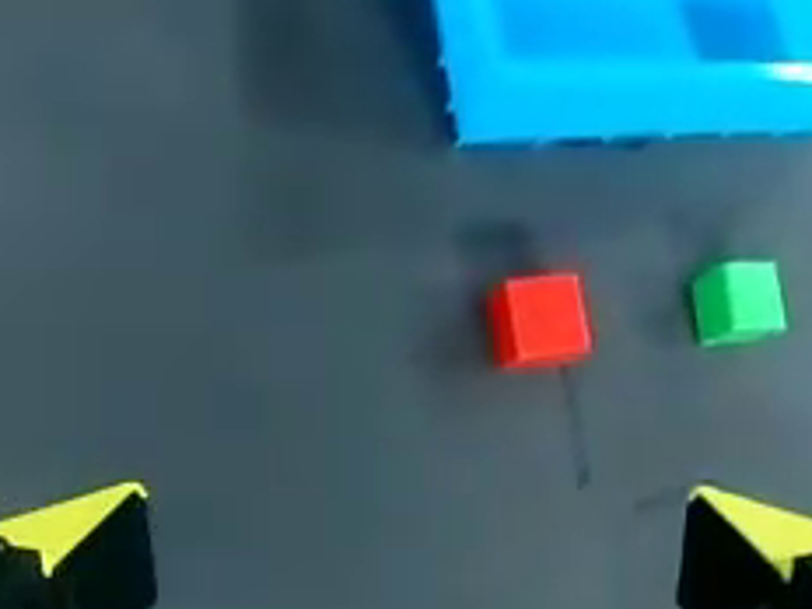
To stop the green cube seen at (x=736, y=299) from being pushed sideways into the red cube seen at (x=540, y=327), which side of the green cube seen at (x=736, y=299) should a stopper go on, left or right, as the camera sees it?

Left

If this photo were mirrored by mistake, on which side of the red cube seen at (x=540, y=327) would the green cube seen at (x=736, y=299) appear, left or right?

Left

